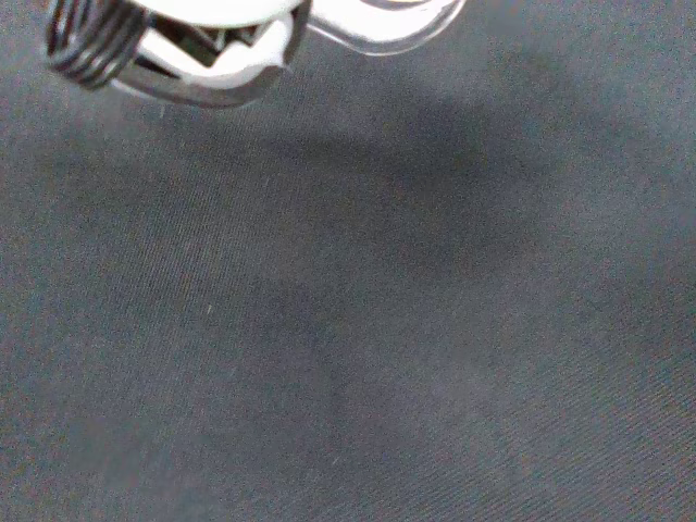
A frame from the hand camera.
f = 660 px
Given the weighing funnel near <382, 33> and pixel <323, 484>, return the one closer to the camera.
pixel <323, 484>
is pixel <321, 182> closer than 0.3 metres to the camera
yes
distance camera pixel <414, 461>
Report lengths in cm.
12.9
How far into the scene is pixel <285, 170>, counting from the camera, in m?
0.159
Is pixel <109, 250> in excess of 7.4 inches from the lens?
no
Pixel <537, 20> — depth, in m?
0.185
